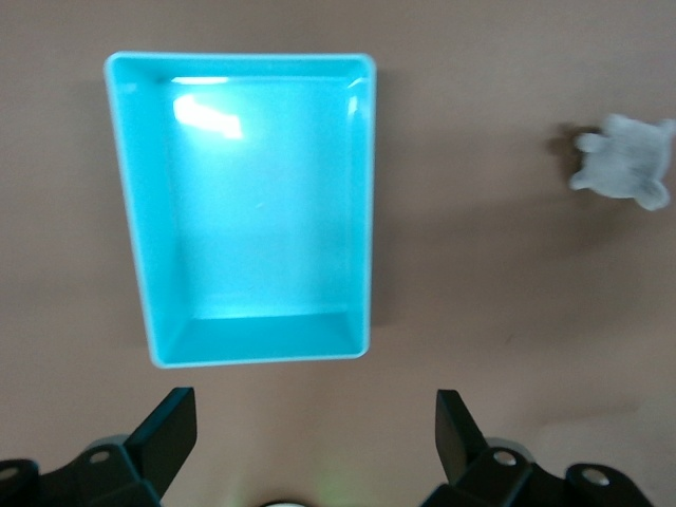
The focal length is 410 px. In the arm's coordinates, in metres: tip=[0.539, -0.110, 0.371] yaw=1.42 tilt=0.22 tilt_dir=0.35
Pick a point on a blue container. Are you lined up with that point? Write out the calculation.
Blue container: at (245, 150)
Spot straight below the gripper: (301, 227)
Gap right in the image ≈ -0.062 m
Gap up in the image ≈ 0.098 m
Image right, in the arm's axes = (cos(yaw), sin(yaw)) = (cos(1.42), sin(1.42)) = (0.150, 0.989)
Image up, in the arm's axes = (-sin(yaw), cos(yaw)) = (-0.989, 0.150)
Move = gap right × image right + gap up × image up = -0.062 × (0.150, 0.989) + 0.098 × (-0.989, 0.150) = (-0.106, -0.047) m
Target = tip + move = (0.539, -0.110) + (-0.106, -0.047) = (0.433, -0.157) m
Distance to move = √((-0.106)² + (-0.047)²) = 0.116 m
Lined up (within 0.02 m)? 0.116 ≥ 0.02, so no
